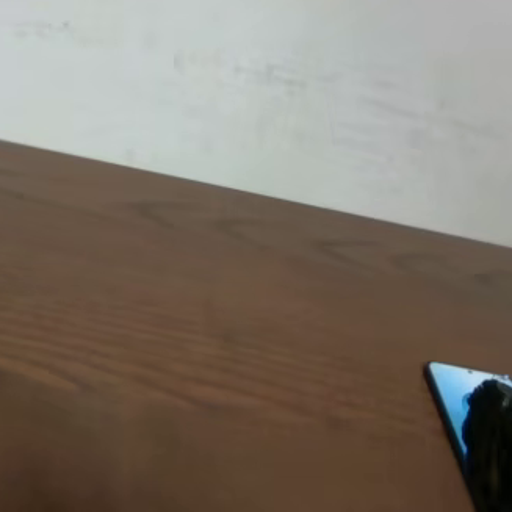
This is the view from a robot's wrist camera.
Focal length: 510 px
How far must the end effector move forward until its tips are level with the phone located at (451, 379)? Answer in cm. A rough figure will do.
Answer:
23 cm.
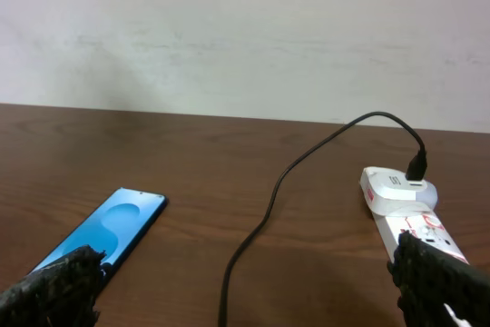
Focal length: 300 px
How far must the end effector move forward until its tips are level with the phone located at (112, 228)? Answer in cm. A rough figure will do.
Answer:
19 cm.
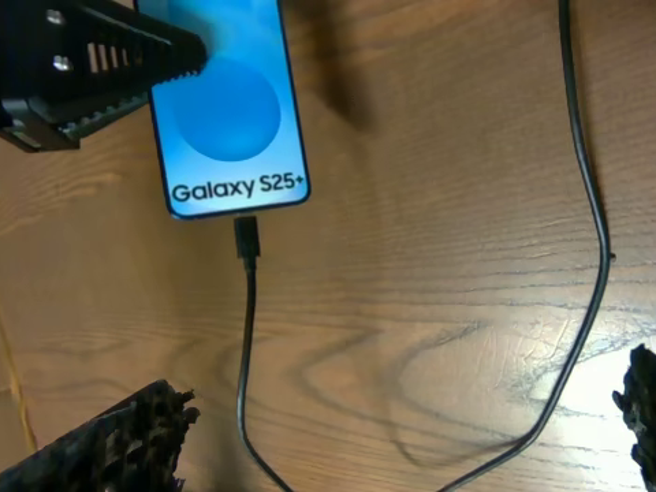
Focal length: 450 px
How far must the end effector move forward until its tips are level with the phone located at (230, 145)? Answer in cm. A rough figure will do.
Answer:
16 cm.
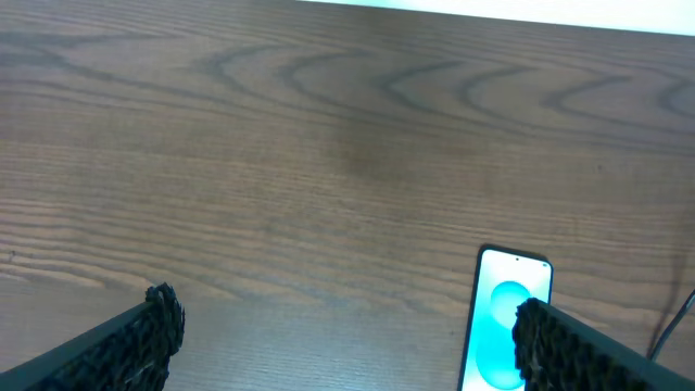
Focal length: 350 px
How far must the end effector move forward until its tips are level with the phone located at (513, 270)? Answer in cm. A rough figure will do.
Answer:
22 cm.
